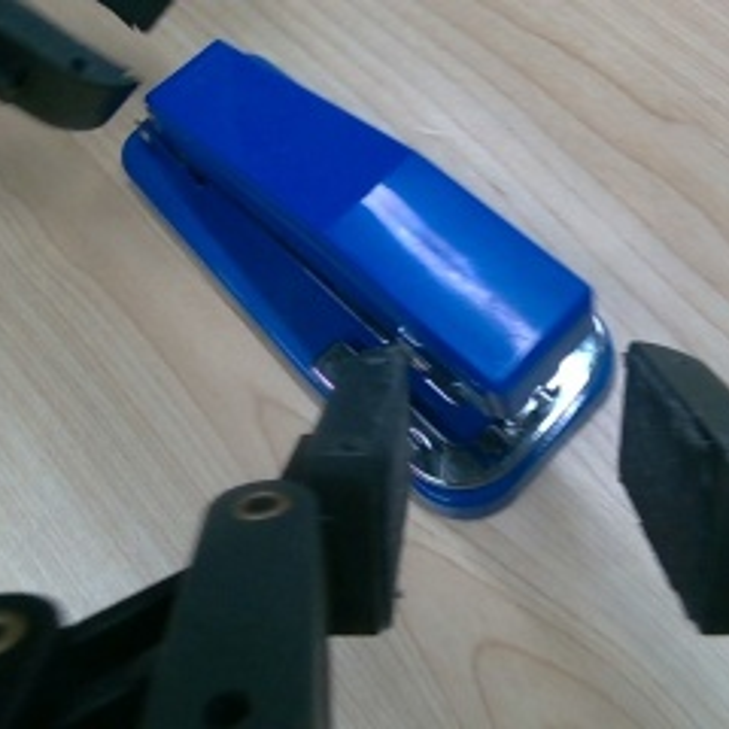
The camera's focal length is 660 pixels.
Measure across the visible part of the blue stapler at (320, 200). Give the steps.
True size ≈ 10.5 cm
Edge pixels: (190, 63), (554, 446)
Apparent size = √((554 − 190)² + (446 − 63)²) = 528 px
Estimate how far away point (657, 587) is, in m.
0.14
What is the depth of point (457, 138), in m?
0.18
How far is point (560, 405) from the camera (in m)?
0.13
